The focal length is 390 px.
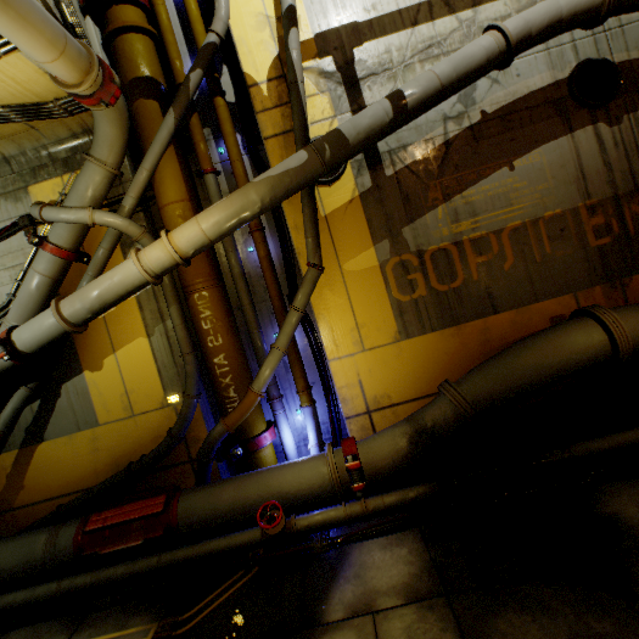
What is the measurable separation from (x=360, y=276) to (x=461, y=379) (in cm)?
230

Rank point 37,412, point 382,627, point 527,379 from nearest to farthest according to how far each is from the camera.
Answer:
1. point 382,627
2. point 527,379
3. point 37,412

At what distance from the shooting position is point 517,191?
6.66 m

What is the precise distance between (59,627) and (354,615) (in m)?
3.98

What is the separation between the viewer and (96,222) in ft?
19.3

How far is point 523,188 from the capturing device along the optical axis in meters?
6.65

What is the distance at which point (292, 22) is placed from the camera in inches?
233

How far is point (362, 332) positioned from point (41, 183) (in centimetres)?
630

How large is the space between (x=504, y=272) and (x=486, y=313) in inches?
30.4

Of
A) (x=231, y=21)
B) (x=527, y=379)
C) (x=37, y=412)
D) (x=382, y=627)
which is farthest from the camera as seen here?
(x=37, y=412)

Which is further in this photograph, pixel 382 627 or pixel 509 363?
pixel 509 363

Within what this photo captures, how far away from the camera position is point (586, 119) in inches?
258

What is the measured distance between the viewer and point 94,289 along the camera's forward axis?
559 cm

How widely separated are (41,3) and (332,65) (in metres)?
4.30

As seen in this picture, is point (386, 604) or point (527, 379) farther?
point (527, 379)

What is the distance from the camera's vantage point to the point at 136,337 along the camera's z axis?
6884mm

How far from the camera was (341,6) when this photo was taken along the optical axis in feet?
20.9

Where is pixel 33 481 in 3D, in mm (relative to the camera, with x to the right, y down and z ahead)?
(-5265, 2955, 7129)

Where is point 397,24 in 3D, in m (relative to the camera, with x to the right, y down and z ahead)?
(1.32, -5.03, 6.39)

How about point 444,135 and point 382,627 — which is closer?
point 382,627

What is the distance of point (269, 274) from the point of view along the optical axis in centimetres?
682

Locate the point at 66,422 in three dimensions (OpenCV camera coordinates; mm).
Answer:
(-4620, 1867, 7026)

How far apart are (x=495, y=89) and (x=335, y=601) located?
25.5 ft
